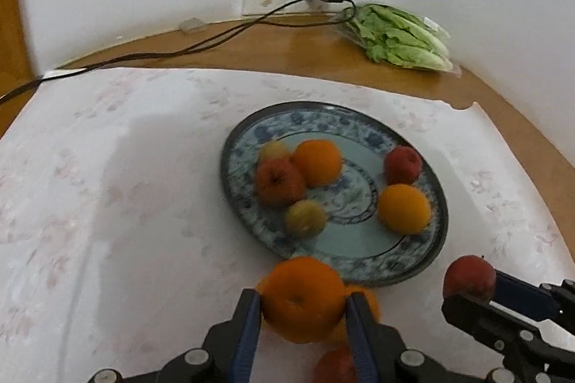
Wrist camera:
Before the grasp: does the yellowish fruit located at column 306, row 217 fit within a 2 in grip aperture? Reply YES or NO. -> YES.
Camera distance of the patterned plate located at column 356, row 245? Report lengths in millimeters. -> 202 mm.
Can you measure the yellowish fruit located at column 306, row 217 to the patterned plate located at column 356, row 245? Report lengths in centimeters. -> 4.3 cm.
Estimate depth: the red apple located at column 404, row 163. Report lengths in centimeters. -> 22.4 cm.
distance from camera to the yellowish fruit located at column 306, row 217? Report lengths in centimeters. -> 18.1 cm.
